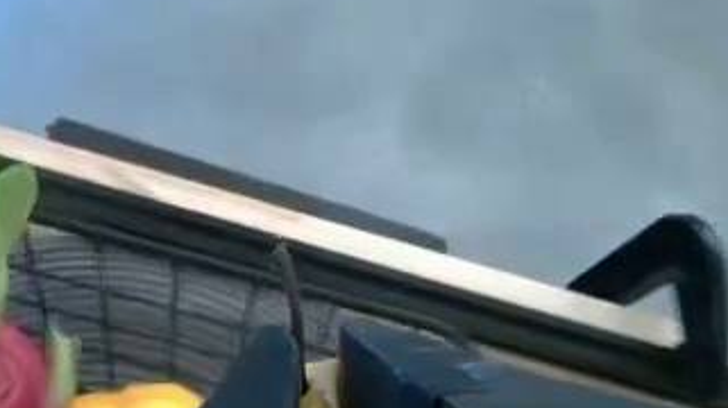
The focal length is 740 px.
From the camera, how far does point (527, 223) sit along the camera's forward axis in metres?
1.420

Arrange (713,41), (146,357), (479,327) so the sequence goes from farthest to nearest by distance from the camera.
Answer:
(713,41)
(479,327)
(146,357)

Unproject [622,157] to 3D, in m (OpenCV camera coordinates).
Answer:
(0.492, -0.089, 1.534)

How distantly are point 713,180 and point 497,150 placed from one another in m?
0.425

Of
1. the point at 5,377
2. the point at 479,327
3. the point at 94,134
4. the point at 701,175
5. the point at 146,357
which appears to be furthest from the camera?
the point at 701,175

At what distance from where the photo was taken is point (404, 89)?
1511 mm

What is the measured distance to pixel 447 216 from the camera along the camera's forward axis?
1.394 meters

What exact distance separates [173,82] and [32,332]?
1132 mm

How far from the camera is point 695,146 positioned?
1586 mm

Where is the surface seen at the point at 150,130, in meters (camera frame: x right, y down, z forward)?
(-0.405, -0.140, 1.353)

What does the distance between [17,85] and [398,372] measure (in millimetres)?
1449

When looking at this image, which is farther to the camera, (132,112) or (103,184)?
(132,112)

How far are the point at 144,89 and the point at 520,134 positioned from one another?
2.432ft

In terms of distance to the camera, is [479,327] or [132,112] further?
[132,112]

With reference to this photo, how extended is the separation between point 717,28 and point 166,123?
122.2 cm

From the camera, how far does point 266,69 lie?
1469mm

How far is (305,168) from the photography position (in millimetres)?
1380

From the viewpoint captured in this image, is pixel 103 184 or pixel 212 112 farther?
pixel 212 112

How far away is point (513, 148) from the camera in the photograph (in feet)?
4.906

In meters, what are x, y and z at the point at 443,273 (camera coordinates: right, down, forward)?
(0.039, 0.036, 0.394)

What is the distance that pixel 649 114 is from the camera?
1603 mm

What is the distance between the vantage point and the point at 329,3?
1.579 m

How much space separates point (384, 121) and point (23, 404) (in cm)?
125.0
